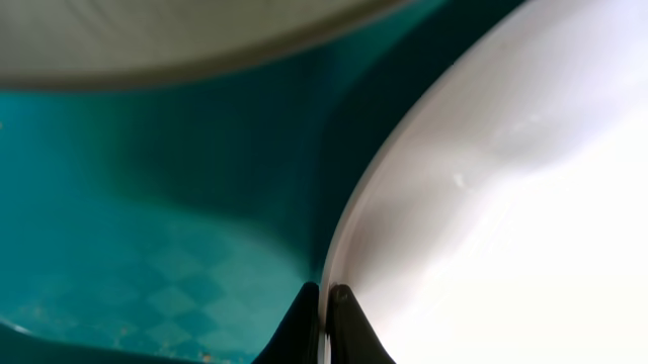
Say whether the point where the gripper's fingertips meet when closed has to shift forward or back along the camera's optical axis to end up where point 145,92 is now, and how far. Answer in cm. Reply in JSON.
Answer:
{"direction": "back", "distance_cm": 1.7}

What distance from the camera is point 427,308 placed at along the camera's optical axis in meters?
0.108

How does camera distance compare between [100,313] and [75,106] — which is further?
[100,313]

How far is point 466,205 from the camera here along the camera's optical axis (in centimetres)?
9.5

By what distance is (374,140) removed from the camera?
0.296 feet

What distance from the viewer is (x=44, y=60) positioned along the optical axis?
0.073 meters

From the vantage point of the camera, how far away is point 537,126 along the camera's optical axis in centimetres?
9.2

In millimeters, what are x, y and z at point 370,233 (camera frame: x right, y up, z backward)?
(13, -14, -95)

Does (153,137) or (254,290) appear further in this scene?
(254,290)

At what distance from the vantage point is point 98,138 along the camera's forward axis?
0.264ft

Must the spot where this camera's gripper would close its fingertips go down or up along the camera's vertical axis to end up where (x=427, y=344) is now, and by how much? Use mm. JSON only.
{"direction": "down", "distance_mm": 24}

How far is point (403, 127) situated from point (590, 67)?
0.175 ft

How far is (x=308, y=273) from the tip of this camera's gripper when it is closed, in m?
0.011

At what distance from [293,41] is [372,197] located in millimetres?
45

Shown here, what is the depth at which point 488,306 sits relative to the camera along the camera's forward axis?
108 millimetres

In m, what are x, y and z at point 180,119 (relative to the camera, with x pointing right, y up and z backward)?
(-0.036, 0.016, -0.082)

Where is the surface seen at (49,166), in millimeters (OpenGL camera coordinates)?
(-70, 4, -83)

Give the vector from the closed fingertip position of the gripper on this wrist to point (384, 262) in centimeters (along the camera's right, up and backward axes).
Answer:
(1.9, 1.0, -0.4)

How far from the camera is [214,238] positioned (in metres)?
0.098

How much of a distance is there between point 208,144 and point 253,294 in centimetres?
5.3

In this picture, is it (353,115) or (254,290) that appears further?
(254,290)

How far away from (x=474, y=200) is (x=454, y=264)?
0.021m

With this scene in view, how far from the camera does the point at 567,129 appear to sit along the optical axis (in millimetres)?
92

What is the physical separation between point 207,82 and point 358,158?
44 millimetres

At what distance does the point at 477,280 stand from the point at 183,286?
9.4 cm
